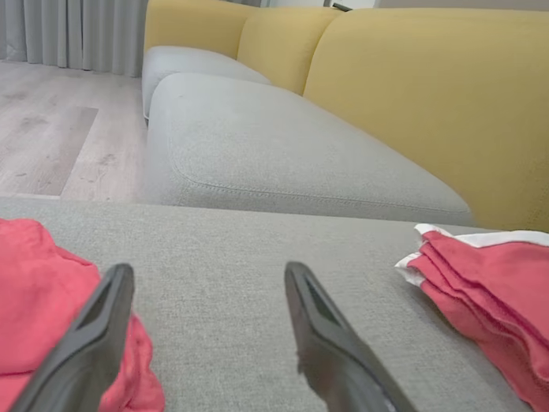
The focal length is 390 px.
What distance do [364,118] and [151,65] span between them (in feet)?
3.963

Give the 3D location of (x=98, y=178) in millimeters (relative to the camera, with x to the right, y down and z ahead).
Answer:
(-594, -96, 1252)

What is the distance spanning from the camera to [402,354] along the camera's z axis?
236mm

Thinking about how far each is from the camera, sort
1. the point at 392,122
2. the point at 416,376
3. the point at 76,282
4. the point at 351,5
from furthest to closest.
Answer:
the point at 351,5 → the point at 392,122 → the point at 416,376 → the point at 76,282

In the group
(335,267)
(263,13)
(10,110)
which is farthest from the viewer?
(263,13)

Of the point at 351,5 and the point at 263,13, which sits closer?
the point at 351,5

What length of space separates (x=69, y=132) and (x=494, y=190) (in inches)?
62.27

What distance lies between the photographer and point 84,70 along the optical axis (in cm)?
309.8

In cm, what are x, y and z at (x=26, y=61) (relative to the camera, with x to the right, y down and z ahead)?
(-200.1, -118.8, 293.7)

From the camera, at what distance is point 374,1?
1.809 m

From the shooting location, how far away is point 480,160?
2.696 feet

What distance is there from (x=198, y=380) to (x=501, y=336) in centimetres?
18.3

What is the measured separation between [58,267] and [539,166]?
30.75 inches

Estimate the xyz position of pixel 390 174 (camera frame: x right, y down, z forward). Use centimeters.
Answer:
(19.6, -5.2, 72.1)

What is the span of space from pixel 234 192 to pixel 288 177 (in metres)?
0.096

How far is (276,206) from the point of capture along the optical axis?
1.961ft

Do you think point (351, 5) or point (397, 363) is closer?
point (397, 363)

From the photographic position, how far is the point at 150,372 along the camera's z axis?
0.526 ft

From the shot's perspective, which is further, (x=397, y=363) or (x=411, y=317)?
(x=411, y=317)

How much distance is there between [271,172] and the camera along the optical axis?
618 mm

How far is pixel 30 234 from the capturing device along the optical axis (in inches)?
7.56

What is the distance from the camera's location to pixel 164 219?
33.9 centimetres

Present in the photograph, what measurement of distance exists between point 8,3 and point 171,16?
142.3 cm
